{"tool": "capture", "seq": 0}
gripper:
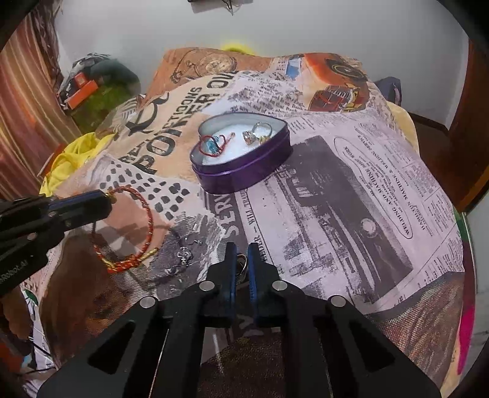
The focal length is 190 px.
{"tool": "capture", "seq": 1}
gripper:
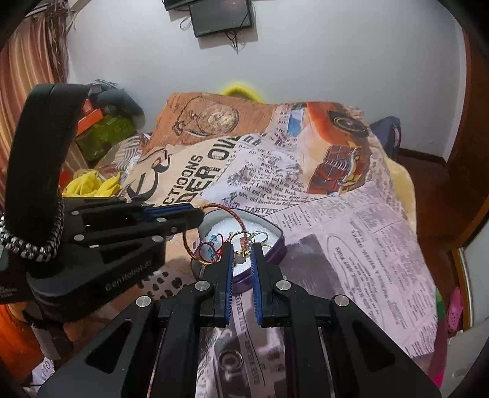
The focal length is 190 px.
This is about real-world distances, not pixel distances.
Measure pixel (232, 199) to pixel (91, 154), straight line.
68.3 inches
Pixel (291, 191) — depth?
11.3 inches
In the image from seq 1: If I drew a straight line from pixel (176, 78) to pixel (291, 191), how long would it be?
56.2 inches
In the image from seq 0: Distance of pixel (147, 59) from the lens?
43.2 inches
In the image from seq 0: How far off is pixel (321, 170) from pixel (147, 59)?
67.1 inches
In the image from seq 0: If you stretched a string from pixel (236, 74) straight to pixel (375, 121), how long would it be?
10.8 inches
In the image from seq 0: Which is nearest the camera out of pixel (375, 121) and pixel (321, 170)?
Pixel (321, 170)
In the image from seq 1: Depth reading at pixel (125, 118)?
54.7 inches
